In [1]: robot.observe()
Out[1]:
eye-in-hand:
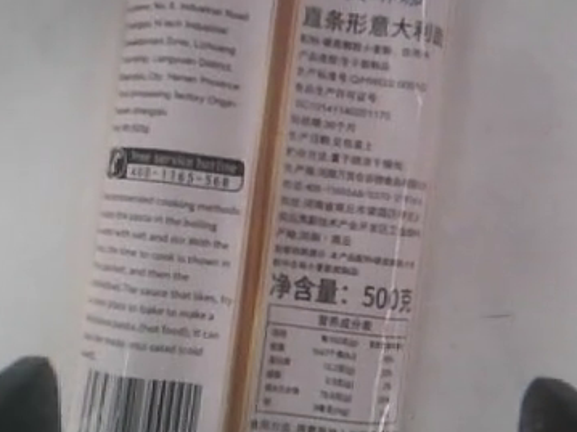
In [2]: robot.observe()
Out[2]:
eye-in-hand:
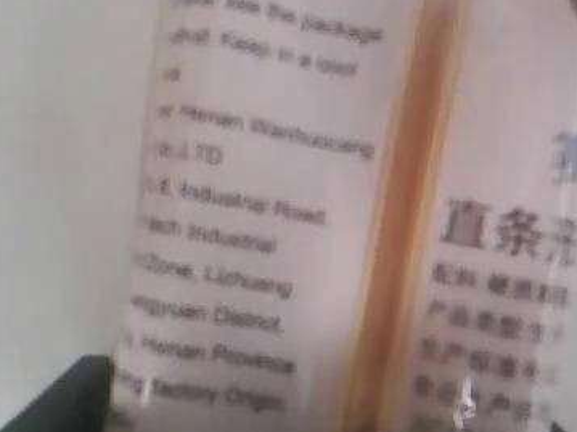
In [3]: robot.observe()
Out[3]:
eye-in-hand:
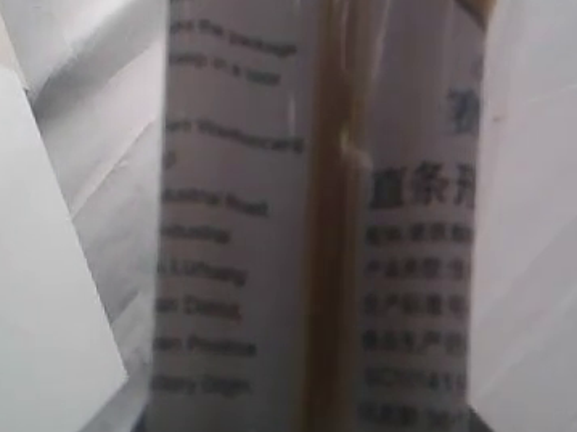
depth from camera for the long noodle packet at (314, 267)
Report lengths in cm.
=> 8.8 centimetres
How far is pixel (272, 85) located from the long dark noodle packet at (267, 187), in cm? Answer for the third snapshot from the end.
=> 2.6 centimetres
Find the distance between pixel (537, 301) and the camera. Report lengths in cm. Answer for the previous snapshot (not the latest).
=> 8.2 centimetres
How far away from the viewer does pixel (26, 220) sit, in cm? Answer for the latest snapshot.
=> 86.4 centimetres
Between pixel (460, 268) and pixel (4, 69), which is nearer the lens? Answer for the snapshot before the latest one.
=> pixel (460, 268)
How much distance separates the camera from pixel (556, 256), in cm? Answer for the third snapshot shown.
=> 59.3 centimetres
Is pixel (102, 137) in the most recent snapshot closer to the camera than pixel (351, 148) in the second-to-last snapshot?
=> nope
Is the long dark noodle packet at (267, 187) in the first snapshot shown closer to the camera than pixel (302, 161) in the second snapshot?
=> nope
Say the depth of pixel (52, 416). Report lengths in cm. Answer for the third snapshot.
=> 66.6 centimetres
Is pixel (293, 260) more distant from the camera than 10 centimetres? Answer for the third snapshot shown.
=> nope
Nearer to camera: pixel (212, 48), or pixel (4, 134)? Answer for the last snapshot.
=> pixel (212, 48)
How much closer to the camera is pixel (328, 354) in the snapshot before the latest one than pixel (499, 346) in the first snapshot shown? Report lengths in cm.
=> 14.2 centimetres
